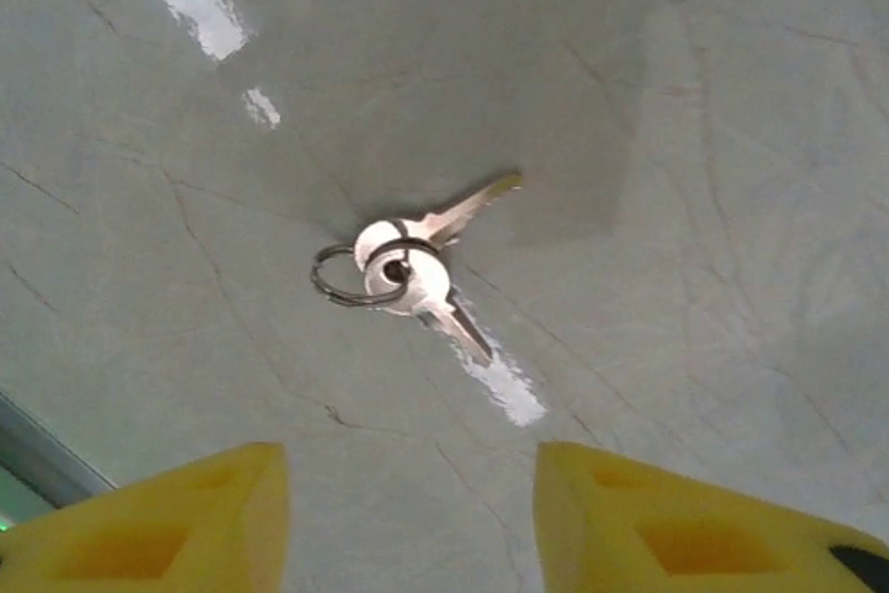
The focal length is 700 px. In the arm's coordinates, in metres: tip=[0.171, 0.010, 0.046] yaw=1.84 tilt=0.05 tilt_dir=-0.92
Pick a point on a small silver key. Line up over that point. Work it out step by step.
Small silver key: at (428, 300)
Going straight down, the gripper lands at: (418, 327)
Offset right in the picture ≈ 0.002 m
Offset up in the picture ≈ 0.007 m
Picture right, in the arm's axes = (cos(yaw), sin(yaw)) = (cos(1.84), sin(1.84)) = (-0.266, 0.964)
Picture up, in the arm's axes = (-sin(yaw), cos(yaw)) = (-0.964, -0.266)
Move = offset right × picture right + offset up × picture up = 0.002 × (-0.266, 0.964) + 0.007 × (-0.964, -0.266) = (-0.007, 0.000) m
Goal = tip + move = (0.171, 0.010) + (-0.007, 0.000) = (0.164, 0.010) m
Distance to move = √((-0.007)² + 0.000²) = 0.007 m
Lined up before moving (within 0.02 m)? 0.007 < 0.02, so yes
